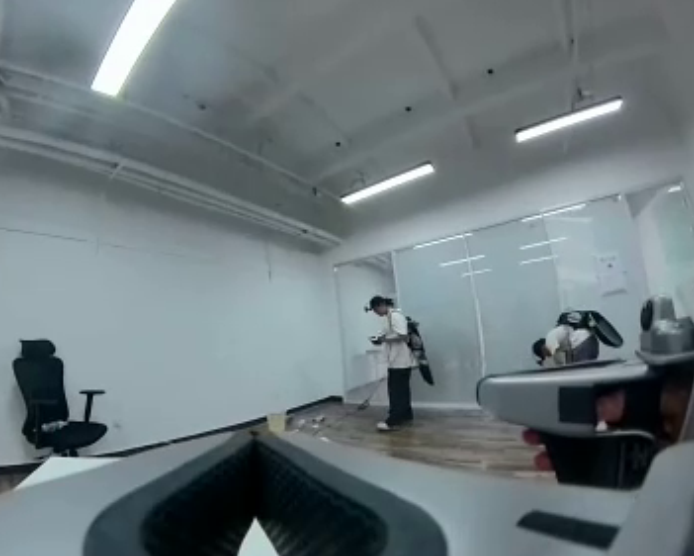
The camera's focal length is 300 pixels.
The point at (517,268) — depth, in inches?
155.0in.

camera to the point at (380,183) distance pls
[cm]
363.0cm.

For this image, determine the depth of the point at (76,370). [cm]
174.2cm.

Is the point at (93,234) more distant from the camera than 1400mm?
Yes.

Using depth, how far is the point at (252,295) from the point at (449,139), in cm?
351.0cm.

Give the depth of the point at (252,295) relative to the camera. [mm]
3790mm.

